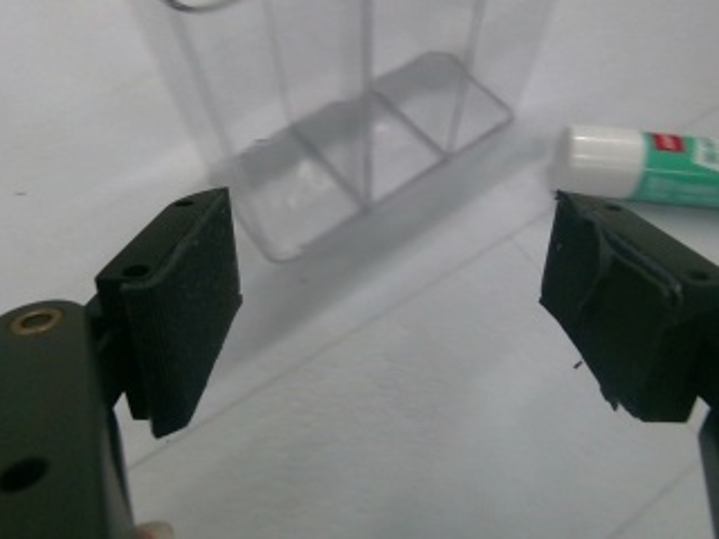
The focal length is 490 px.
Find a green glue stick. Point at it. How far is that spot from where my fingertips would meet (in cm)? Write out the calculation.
Where the fingertips would meet: at (381, 248), depth ≈ 10.8 cm
Green glue stick: at (619, 162), depth ≈ 17.3 cm
Forward = object depth - fingertip depth = 17.3 - 10.8 = 6.5 cm
Right of the fingertips ≈ 8.8 cm
Down from the fingertips ≈ -3.4 cm
Total distance = √(forward² + right² + down²) = √(6.5² + 8.8² + (-3.4)²) = 11.5 cm
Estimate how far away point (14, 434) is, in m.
0.054
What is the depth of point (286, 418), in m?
0.153
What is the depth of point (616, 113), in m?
0.212
